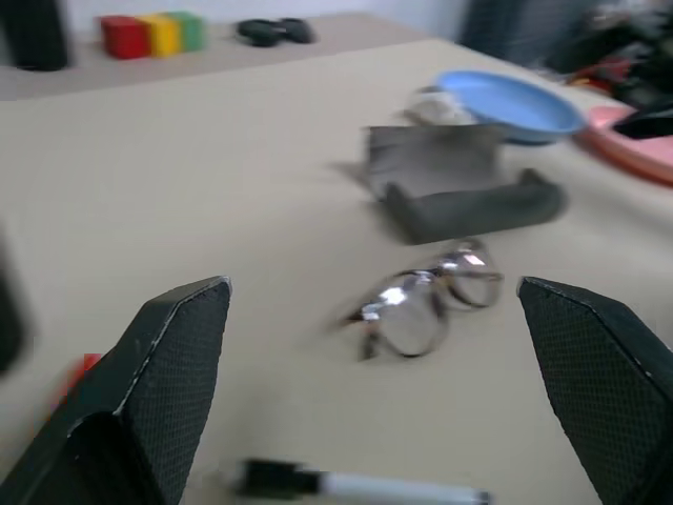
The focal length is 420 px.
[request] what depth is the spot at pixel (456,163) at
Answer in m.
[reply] Approx. 0.393 m.
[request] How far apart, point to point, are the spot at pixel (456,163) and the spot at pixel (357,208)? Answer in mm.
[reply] Approx. 127 mm.
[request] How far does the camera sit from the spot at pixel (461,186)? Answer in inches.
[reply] Approx. 15.3 in.
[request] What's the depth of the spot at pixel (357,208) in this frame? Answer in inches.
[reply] Approx. 13.0 in.
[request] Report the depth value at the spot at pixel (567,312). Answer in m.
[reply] Approx. 0.081 m.
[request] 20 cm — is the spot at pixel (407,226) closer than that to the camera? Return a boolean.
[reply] False
